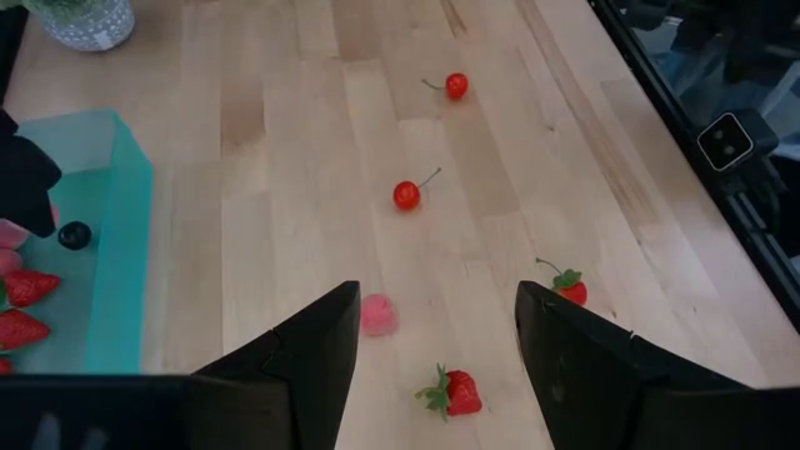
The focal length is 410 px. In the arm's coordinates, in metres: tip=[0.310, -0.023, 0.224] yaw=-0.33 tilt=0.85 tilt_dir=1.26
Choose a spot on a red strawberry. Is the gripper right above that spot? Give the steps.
Red strawberry: at (29, 283)
Spot straight below the gripper: (425, 398)
Error right in the picture ≈ -0.329 m
Error up in the picture ≈ 0.085 m
Picture right, in the arm's axes = (cos(yaw), sin(yaw)) = (cos(-0.33), sin(-0.33)) = (0.946, -0.324)
Picture up, in the arm's axes = (-sin(yaw), cos(yaw)) = (0.324, 0.946)
Move = error right × picture right + error up × picture up = -0.329 × (0.946, -0.324) + 0.085 × (0.324, 0.946) = (-0.284, 0.187) m
Goal = tip + move = (0.310, -0.023) + (-0.284, 0.187) = (0.026, 0.164) m
Distance to move = √((-0.284)² + 0.187²) = 0.340 m
Lined up (within 0.02 m)? 0.340 ≥ 0.02, so no
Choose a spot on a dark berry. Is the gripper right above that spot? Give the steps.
Dark berry: at (76, 231)
Spot straight below the gripper: (425, 398)
Error right in the picture ≈ -0.311 m
Error up in the picture ≈ 0.134 m
Picture right, in the arm's axes = (cos(yaw), sin(yaw)) = (cos(-0.33), sin(-0.33)) = (0.946, -0.324)
Picture up, in the arm's axes = (-sin(yaw), cos(yaw)) = (0.324, 0.946)
Move = error right × picture right + error up × picture up = -0.311 × (0.946, -0.324) + 0.134 × (0.324, 0.946) = (-0.251, 0.228) m
Goal = tip + move = (0.310, -0.023) + (-0.251, 0.228) = (0.059, 0.205) m
Distance to move = √((-0.251)² + 0.228²) = 0.339 m
Lined up (within 0.02 m)? 0.339 ≥ 0.02, so no
